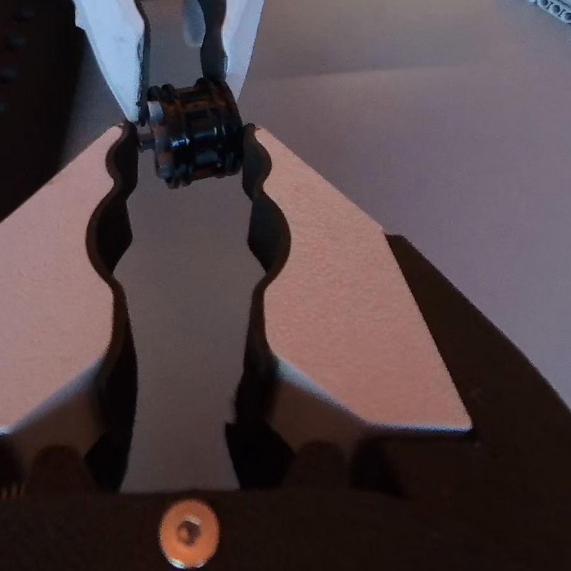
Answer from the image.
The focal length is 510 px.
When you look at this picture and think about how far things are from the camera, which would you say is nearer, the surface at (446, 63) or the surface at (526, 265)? Looks like the surface at (526, 265).
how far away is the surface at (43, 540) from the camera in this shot About 5.3 centimetres from the camera.
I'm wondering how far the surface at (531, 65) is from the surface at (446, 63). Just about 4.7 centimetres.
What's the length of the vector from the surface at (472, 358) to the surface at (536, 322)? Estimated: 15.8 centimetres.
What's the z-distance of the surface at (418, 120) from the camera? 25.8 centimetres or so.
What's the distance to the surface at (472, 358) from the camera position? The surface at (472, 358) sits about 8.1 centimetres away.
